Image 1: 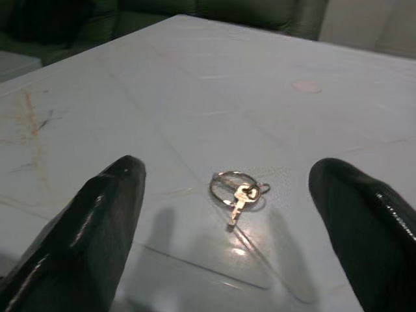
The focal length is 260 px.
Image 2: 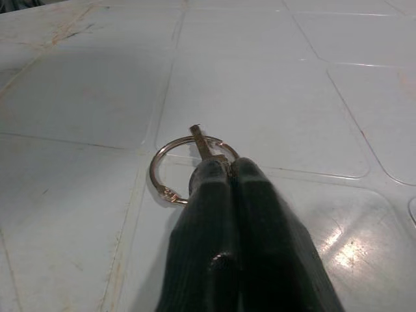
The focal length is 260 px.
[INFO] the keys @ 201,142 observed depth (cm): 13.1
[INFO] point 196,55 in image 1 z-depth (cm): 50.6
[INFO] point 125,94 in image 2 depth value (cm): 16.6
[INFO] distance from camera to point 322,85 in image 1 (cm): 44.9
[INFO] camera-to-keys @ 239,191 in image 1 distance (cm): 21.6
